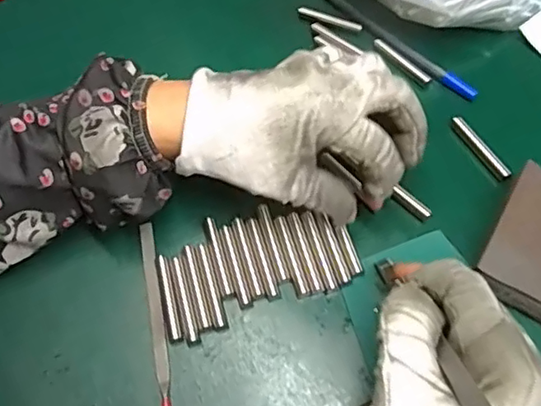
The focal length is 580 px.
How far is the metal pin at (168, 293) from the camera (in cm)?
31.9
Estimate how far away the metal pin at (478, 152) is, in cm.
35.8
